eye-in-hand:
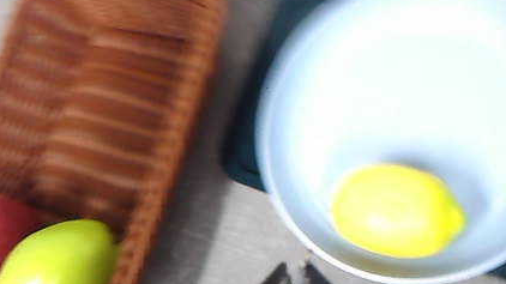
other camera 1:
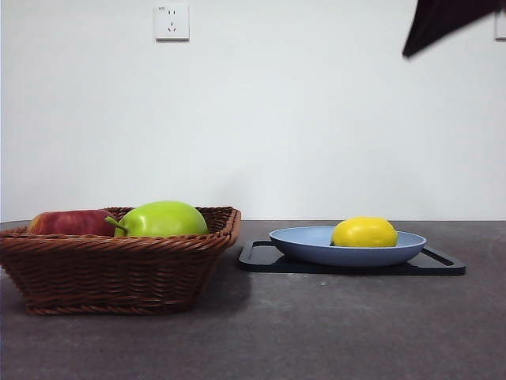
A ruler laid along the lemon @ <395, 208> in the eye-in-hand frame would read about 74 mm.
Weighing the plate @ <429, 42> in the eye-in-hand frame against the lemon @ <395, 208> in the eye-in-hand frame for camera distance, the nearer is the lemon.
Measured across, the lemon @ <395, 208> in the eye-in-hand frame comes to 53 mm.
